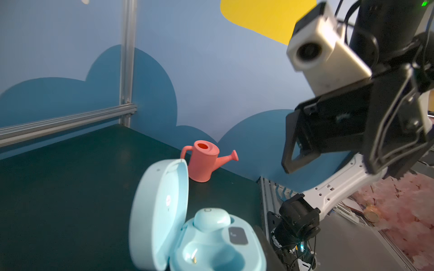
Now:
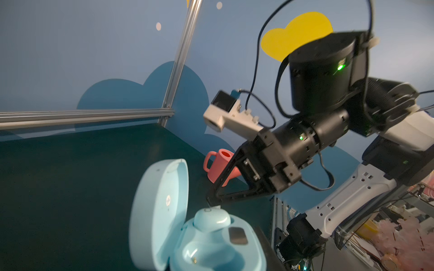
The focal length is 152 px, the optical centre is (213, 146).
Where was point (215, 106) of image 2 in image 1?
moved
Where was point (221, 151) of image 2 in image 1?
[197, 143]
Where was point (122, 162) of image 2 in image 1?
[76, 185]
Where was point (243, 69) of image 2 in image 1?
[206, 44]
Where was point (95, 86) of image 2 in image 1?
[9, 93]
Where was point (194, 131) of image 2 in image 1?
[165, 125]
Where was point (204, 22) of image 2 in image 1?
out of view
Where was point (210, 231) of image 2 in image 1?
moved
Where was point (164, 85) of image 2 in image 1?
[116, 77]
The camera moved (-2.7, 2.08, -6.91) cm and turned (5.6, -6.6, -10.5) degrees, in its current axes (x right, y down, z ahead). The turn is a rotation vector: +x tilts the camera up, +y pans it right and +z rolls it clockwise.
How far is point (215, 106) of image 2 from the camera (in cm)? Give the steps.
In image 1: it moved, so can't triangulate
Estimated depth ≈ 21.8 cm
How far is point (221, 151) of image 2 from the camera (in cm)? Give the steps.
In image 1: (197, 143)
Lens distortion: small
Without the rotation = (197, 143) rotated by (-5.6, 6.6, 10.5) degrees = (214, 157)
Shift in x = 214 − 221 = -7 px, too small to triangulate
Estimated depth ≈ 57.9 cm
